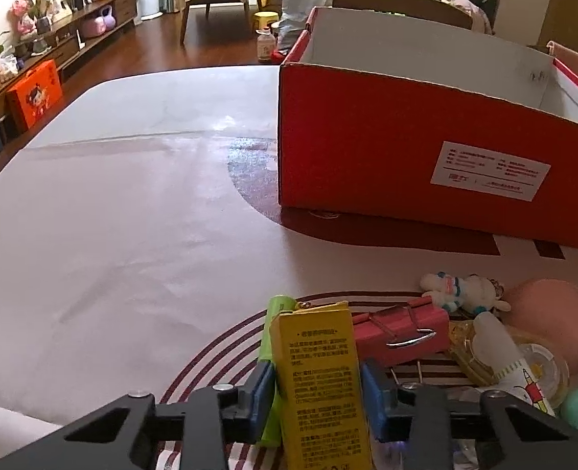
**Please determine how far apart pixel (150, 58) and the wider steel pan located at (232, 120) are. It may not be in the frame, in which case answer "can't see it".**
can't see it

